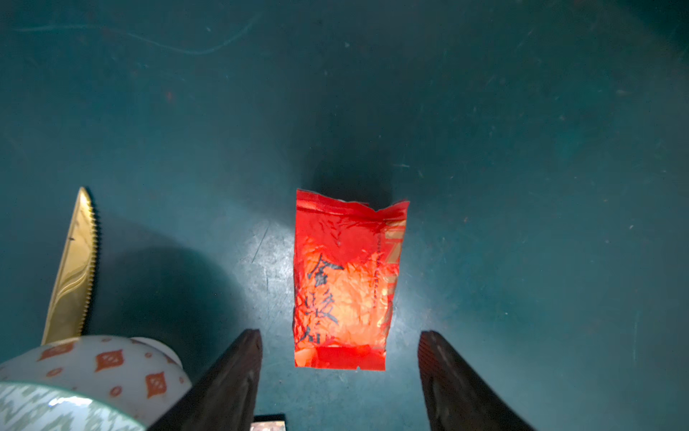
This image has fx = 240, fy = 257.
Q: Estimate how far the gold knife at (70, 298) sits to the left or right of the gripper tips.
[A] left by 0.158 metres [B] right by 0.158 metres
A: [A]
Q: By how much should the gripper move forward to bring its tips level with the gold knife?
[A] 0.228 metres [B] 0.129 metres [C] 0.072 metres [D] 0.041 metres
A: [D]
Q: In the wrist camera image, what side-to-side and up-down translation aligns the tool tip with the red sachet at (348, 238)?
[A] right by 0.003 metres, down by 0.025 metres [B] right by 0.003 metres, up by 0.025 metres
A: [B]
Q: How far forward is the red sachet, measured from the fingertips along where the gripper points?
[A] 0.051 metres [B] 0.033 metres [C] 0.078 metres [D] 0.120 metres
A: [B]
